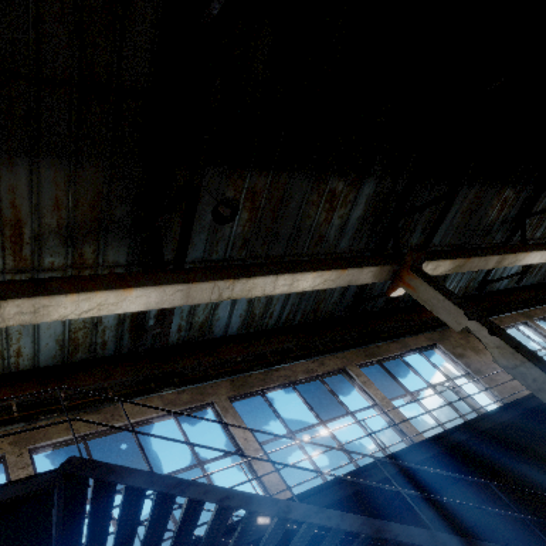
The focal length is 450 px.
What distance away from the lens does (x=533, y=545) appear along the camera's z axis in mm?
8934

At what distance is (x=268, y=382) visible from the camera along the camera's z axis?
10632 millimetres

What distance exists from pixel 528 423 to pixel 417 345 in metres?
4.01

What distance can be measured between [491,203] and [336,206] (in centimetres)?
681

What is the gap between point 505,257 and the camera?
14013mm

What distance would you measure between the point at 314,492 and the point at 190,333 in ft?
20.0

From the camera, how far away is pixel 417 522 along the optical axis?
28.0 ft

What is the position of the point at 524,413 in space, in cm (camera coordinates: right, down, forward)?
(477, 273, 885)

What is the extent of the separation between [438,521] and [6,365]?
9.05 meters

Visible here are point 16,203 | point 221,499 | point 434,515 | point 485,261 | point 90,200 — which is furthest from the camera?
point 485,261

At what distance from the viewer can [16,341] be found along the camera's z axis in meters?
8.26

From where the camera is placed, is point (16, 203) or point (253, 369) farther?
point (253, 369)

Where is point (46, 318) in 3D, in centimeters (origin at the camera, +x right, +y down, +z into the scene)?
(-334, 68, 638)

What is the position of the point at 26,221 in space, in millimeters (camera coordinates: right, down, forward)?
(-4064, -816, 7278)

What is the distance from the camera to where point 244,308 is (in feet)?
37.7

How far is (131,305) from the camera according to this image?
281 inches

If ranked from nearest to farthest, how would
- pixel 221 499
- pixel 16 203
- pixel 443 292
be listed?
pixel 221 499, pixel 16 203, pixel 443 292

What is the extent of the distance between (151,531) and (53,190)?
19.5 feet

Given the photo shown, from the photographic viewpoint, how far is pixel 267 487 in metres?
8.18

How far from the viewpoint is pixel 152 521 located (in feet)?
9.74

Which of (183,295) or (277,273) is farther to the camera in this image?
(277,273)

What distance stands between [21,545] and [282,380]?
8219 millimetres

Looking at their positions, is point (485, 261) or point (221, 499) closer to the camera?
point (221, 499)
